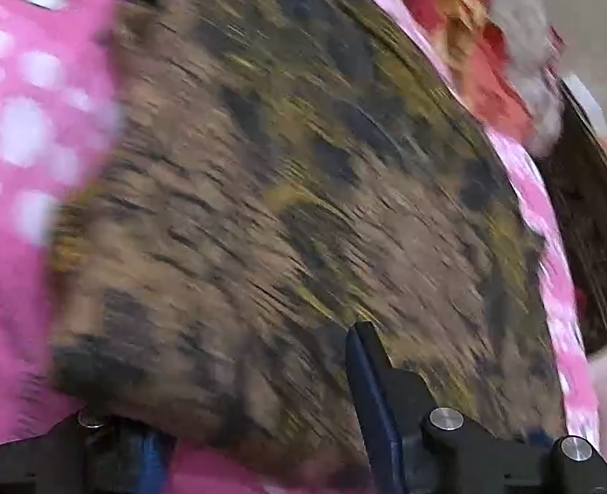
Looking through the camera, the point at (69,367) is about 6.6 centimeters away.
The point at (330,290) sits 16.7 centimeters from the camera.
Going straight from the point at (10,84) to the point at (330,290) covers 12.9 centimeters.
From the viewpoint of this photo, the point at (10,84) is 10.3 centimeters away.
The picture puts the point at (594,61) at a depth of 136.3 centimeters.
